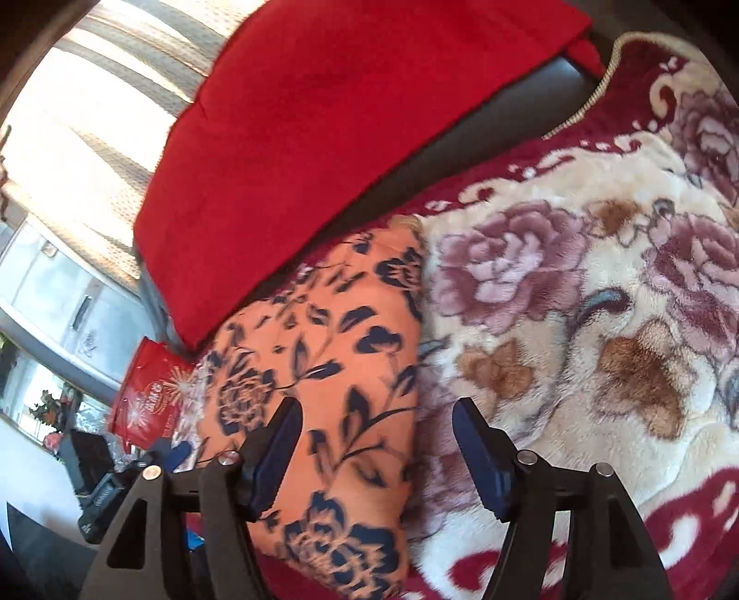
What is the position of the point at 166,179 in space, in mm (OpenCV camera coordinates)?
(-569, -390, 552)

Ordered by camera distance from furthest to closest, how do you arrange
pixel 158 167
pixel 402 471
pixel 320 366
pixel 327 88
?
pixel 158 167
pixel 327 88
pixel 320 366
pixel 402 471

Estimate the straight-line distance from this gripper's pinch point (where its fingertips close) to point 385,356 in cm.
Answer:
4.5

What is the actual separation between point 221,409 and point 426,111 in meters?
0.451

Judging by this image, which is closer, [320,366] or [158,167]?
[320,366]

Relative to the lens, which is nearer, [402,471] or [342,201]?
[402,471]

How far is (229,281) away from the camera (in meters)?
0.608

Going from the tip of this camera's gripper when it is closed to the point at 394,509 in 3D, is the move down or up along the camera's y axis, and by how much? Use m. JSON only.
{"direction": "down", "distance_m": 0.062}

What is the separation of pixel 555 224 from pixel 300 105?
1.422ft

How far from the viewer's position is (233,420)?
0.734 feet

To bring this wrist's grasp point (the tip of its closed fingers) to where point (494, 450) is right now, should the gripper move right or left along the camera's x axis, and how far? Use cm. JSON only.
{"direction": "right", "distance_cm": 3.7}

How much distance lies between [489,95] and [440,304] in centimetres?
31.4

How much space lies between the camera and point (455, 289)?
23.9 cm

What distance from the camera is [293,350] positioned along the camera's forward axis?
0.223m

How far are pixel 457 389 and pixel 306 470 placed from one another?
0.113 metres

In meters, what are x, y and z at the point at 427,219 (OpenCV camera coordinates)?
(0.064, -0.120, 0.316)

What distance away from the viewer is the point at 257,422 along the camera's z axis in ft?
0.670

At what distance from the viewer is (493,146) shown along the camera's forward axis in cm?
31.3

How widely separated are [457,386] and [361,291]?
0.097m

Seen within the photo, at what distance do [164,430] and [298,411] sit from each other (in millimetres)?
796

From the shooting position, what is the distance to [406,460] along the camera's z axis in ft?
0.471

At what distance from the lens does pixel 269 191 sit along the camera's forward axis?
0.470 meters

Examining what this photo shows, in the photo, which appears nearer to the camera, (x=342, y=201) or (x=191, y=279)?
(x=342, y=201)

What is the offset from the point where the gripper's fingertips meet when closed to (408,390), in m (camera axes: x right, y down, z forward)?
(0.019, 0.004, 0.034)

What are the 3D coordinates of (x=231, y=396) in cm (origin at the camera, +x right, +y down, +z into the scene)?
(-13.7, 7.2, 24.3)

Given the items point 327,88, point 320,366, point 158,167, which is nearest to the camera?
point 320,366

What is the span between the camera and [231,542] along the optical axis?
42 mm
